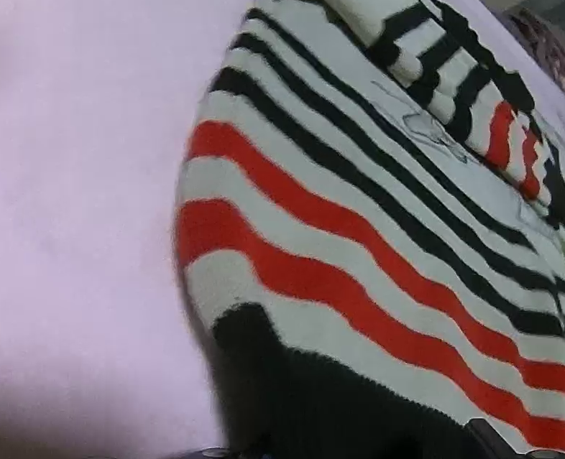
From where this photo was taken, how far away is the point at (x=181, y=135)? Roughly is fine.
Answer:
16 cm
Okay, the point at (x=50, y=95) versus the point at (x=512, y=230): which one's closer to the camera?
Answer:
The point at (x=50, y=95)
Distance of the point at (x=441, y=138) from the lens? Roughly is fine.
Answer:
30 cm
